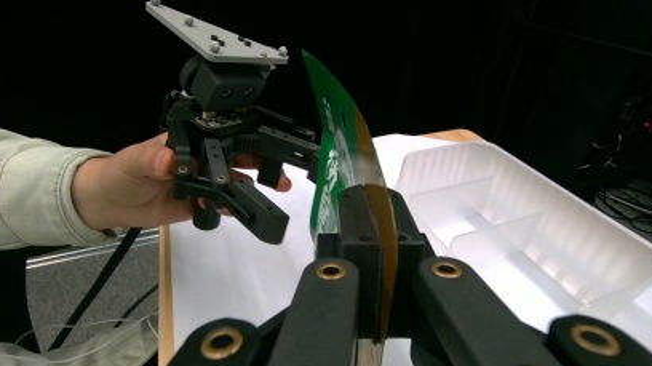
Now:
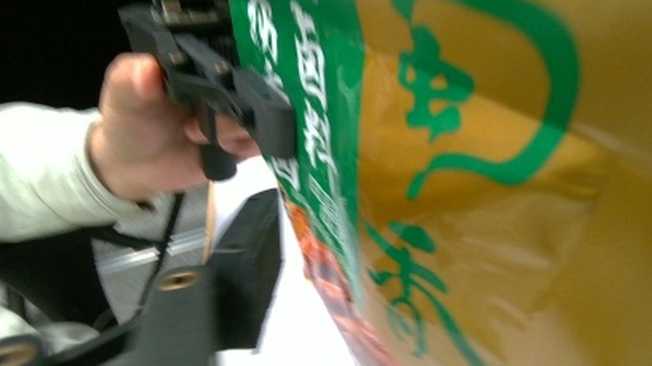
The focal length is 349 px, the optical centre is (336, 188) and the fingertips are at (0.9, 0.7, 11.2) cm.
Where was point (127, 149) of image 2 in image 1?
[118, 196]
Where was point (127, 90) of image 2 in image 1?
[143, 166]
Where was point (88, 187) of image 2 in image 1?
[65, 218]
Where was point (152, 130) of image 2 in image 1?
[150, 189]
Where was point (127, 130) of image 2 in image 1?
[126, 185]
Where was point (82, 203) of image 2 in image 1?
[53, 231]
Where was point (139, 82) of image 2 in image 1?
[158, 167]
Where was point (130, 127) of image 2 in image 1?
[131, 184]
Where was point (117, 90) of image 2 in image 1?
[133, 162]
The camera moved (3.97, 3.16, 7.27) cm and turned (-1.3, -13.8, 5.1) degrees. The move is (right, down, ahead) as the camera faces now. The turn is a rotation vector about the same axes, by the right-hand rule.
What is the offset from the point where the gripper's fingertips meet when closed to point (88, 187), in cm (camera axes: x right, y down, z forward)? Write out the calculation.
Match in image 1: (65, 218)
Lens distortion: small
With the camera's turn undone = (65, 218) rotated by (1.3, 13.8, -5.1) degrees = (183, 224)
Disparity in x = 183 − 88 = 95 px
Pixels from centre = 183 − 336 = -153 px
Depth = (focal length × move right − pixels from centre × move ahead) / disparity = (349 × 3.97 − (-153) × 7.27) / 95 = (1385.53 − (-1112.31)) / 95 = 2497.84 / 95 = 26.3 cm
Right of the camera ≈ -18.9 cm
Down from the camera ≈ 0.0 cm
From the fingertips = (right, down, depth) − fingertips = (-18.9, 0.0, 26.3) − (0.9, 0.7, 11.2) = (-19.8, -0.7, 15.1) cm
Between the fingers? no
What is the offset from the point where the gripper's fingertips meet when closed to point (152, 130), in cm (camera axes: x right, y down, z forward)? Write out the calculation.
Match in image 1: (150, 189)
Lens distortion: small
With the camera's turn undone = (150, 189) rotated by (1.3, 13.8, -5.1) degrees = (248, 193)
Disparity in x = 248 − 152 = 96 px
Pixels from centre = 248 − 336 = -88 px
Depth = (focal length × move right − pixels from centre × move ahead) / disparity = (349 × 3.97 − (-88) × 7.27) / 96 = (1385.53 − (-639.76)) / 96 = 2025.29 / 96 = 21.1 cm
Right of the camera = (x − centre x) × depth / focal length = (152 − 336) × 21.1 / 349 = -11.1 cm
Down from the camera = (y − centre y) × depth / focal length = (130 − 188) × 21.1 / 349 = -3.5 cm
From the fingertips = (right, down, depth) − fingertips = (-11.1, -3.5, 21.1) − (0.9, 0.7, 11.2) = (-12.0, -4.2, 9.9) cm
Between the fingers? no
